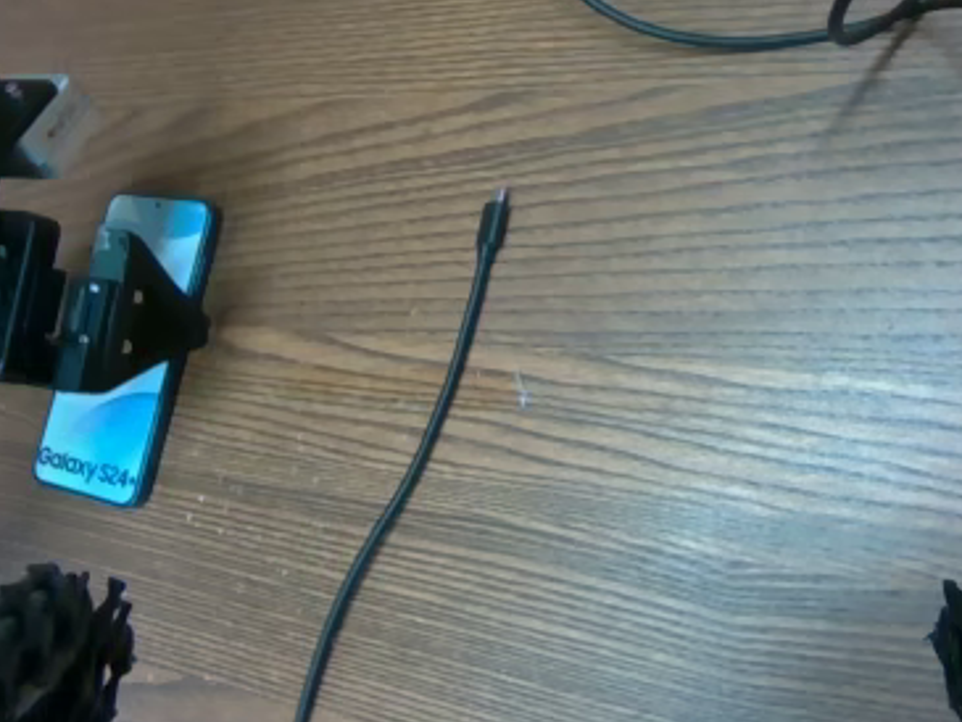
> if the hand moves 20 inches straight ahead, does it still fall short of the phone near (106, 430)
Nope
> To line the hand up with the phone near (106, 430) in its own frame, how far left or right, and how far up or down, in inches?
left by 8.7, down by 6.3
